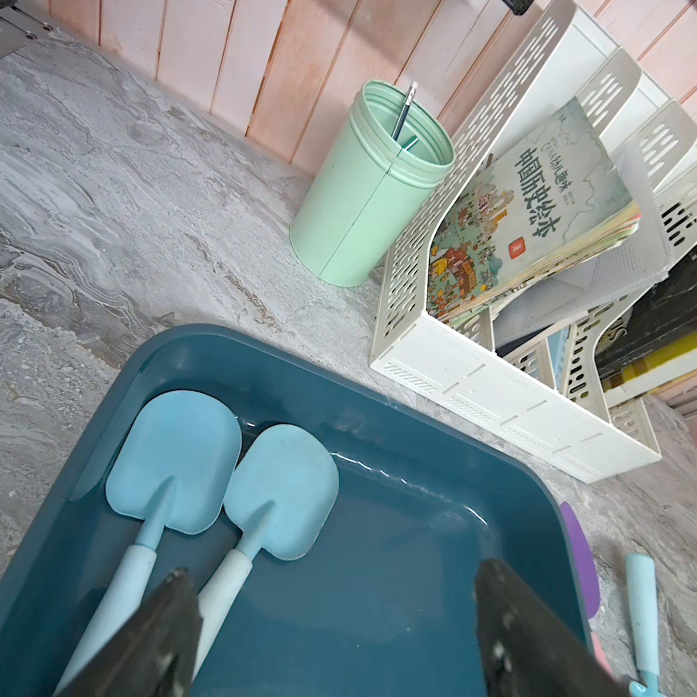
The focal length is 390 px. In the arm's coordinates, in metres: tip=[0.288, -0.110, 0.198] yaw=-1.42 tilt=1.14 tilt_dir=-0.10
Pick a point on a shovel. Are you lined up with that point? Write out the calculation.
Shovel: at (283, 487)
Spot straight below the gripper: (188, 620)
Offset right in the picture ≈ 0.047 m
Offset up in the picture ≈ 0.077 m
Picture right, in the arm's axes = (cos(yaw), sin(yaw)) = (cos(-1.42), sin(-1.42)) = (0.150, -0.989)
Picture up, in the arm's axes = (-sin(yaw), cos(yaw)) = (0.989, 0.150)
Move = offset right · picture right + offset up · picture up = 0.047 · (0.150, -0.989) + 0.077 · (0.989, 0.150) = (0.083, -0.035) m
Target = tip + move = (0.288, -0.110) + (0.083, -0.035) = (0.371, -0.145) m
Distance to move = √(0.083² + (-0.035)²) = 0.090 m
Lined up (within 0.02 m)? 0.090 ≥ 0.02, so no
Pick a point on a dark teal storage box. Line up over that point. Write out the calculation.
Dark teal storage box: at (349, 620)
Spot straight below the gripper: (188, 620)
Offset right in the picture ≈ 0.107 m
Offset up in the picture ≈ 0.003 m
Picture right, in the arm's axes = (cos(yaw), sin(yaw)) = (cos(-1.42), sin(-1.42)) = (0.150, -0.989)
Picture up, in the arm's axes = (-sin(yaw), cos(yaw)) = (0.989, 0.150)
Move = offset right · picture right + offset up · picture up = 0.107 · (0.150, -0.989) + 0.003 · (0.989, 0.150) = (0.019, -0.105) m
Target = tip + move = (0.288, -0.110) + (0.019, -0.105) = (0.307, -0.215) m
Distance to move = √(0.019² + (-0.105)²) = 0.107 m
Lined up already (within 0.02 m)? 0.107 ≥ 0.02, so no
